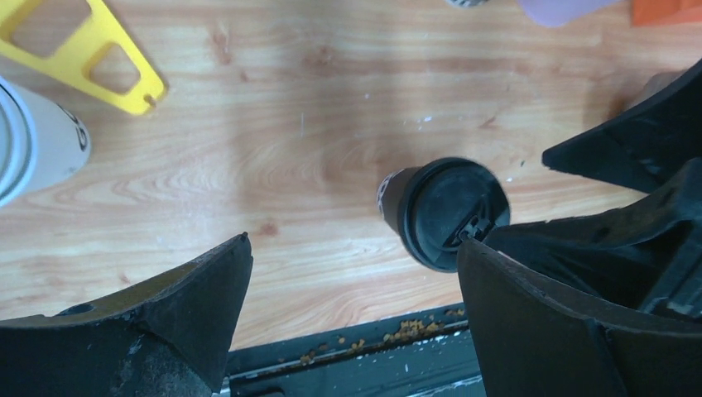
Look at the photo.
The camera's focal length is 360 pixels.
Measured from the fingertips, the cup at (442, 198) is 5 inches away.
